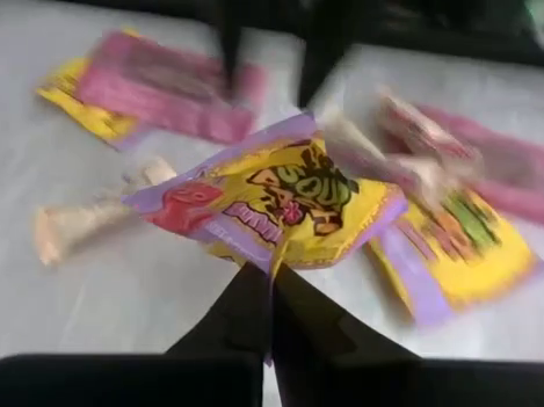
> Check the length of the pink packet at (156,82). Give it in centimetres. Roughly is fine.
Roughly 12 cm
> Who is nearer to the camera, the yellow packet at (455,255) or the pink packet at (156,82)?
The yellow packet
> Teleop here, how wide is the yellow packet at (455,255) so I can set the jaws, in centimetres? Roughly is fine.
Roughly 5 cm
